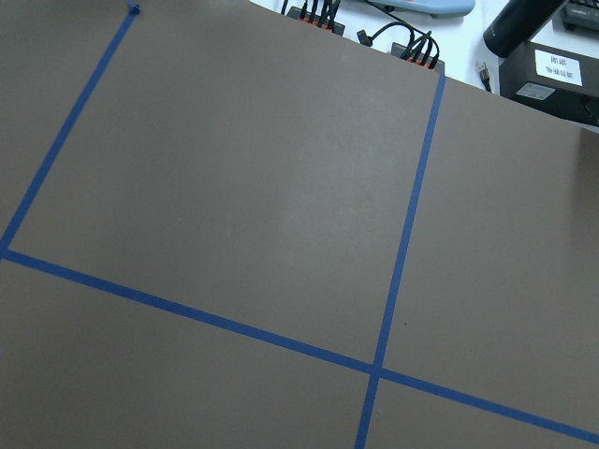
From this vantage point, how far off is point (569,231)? Roughly 54.5 centimeters
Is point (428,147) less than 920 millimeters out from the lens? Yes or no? Yes
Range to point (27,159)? Roughly 45.1 centimeters
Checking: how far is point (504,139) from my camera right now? Roughly 57.2 centimeters
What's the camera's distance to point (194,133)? Roughly 49.5 centimeters
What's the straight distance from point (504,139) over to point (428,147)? Roughly 11.2 centimeters
